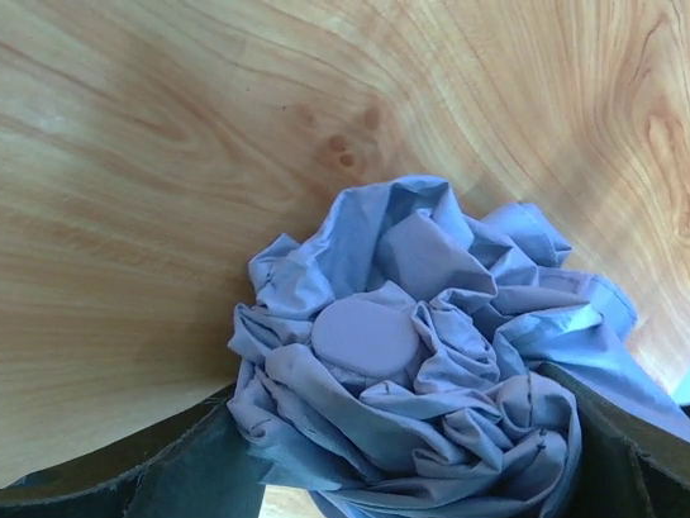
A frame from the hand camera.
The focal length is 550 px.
The TCP must translate sideways to align with the bunched canopy @ (418, 380), by 0.4 cm right.
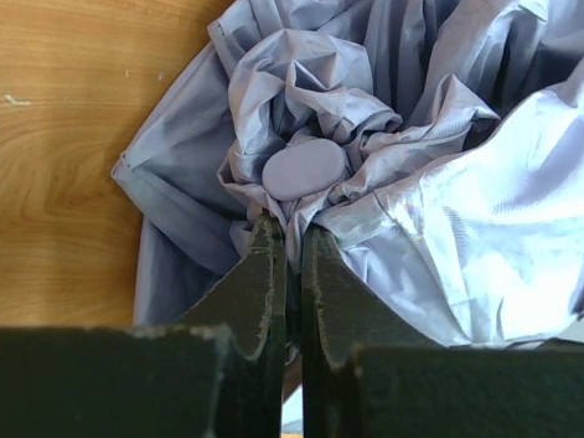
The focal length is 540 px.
The TCP must translate sideways to align with the round lavender tip cap @ (305, 168), by 0.3 cm right.
